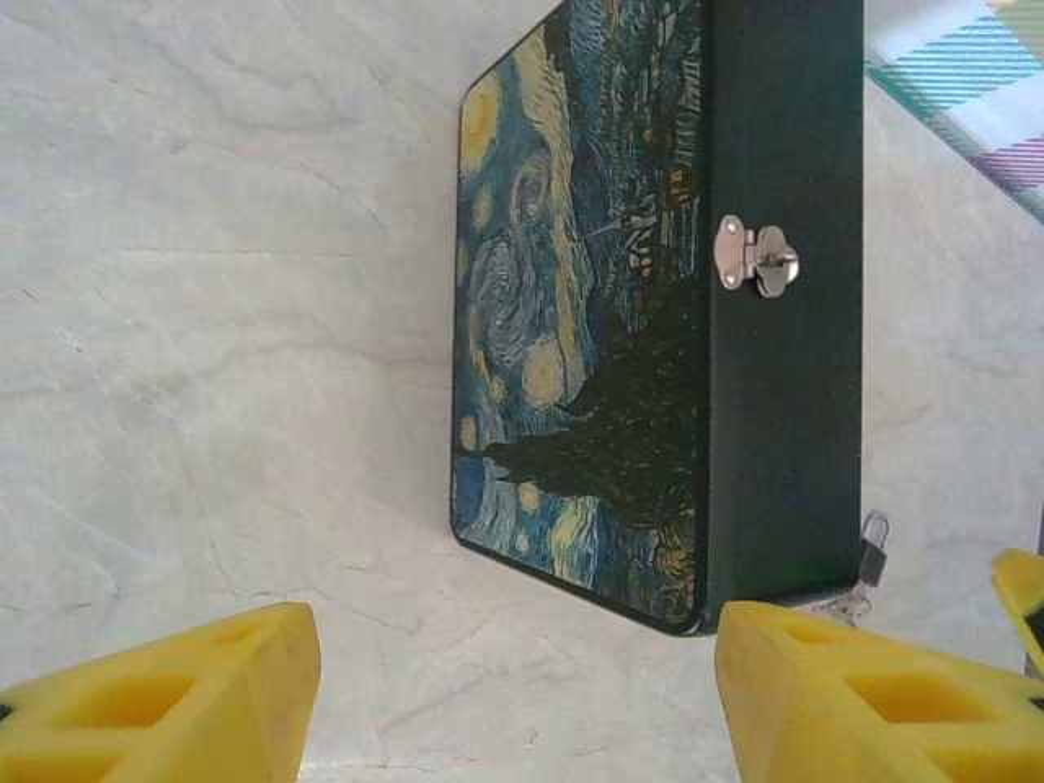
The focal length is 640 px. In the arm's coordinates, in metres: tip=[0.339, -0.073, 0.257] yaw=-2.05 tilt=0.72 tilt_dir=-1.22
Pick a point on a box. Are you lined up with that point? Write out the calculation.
Box: at (658, 322)
Where the gripper would land if lowered straight down: (255, 494)
Gap right in the picture ≈ 0.103 m
Gap up in the picture ≈ 0.066 m
Picture right, in the arm's axes = (cos(yaw), sin(yaw)) = (cos(-2.05), sin(-2.05)) = (-0.461, -0.887)
Picture up, in the arm's axes = (-sin(yaw), cos(yaw)) = (0.887, -0.461)
Move = gap right × picture right + gap up × picture up = 0.103 × (-0.461, -0.887) + 0.066 × (0.887, -0.461) = (0.011, -0.122) m
Goal = tip + move = (0.339, -0.073) + (0.011, -0.122) = (0.350, -0.195) m
Length of the move = √(0.011² + (-0.122)²) = 0.122 m
Lined up (within 0.02 m)? 0.122 ≥ 0.02, so no
